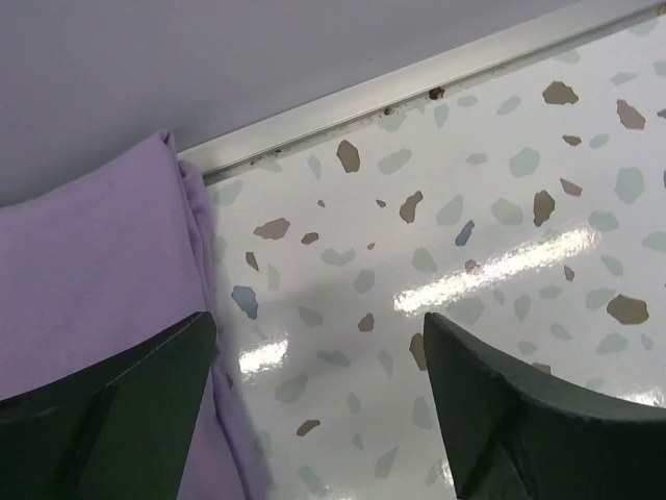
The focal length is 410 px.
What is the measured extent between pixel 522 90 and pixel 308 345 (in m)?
0.194

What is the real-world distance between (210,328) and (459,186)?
15.8cm

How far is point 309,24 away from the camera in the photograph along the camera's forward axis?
191mm

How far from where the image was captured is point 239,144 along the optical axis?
0.819 ft

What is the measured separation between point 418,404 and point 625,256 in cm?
13.9

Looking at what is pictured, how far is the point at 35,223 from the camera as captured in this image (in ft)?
0.812

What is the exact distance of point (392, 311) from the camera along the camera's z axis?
0.741 feet

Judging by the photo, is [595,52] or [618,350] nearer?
[618,350]

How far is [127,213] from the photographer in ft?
0.777

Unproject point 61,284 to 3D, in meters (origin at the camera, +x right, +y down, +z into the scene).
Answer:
(-0.168, 0.019, 0.243)

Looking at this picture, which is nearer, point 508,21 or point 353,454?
point 353,454

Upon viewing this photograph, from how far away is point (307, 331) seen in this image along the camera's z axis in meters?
0.228

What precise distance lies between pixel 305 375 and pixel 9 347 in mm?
181

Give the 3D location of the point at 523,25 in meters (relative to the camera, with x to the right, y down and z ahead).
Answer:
(0.113, -0.140, 0.246)

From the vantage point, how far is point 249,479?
0.714 ft

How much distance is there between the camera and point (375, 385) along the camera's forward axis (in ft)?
0.727

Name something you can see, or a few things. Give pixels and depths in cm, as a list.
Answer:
- metal rail (416, 78): 25.0 cm
- lavender-purple t-shirt (94, 271): 24.0 cm
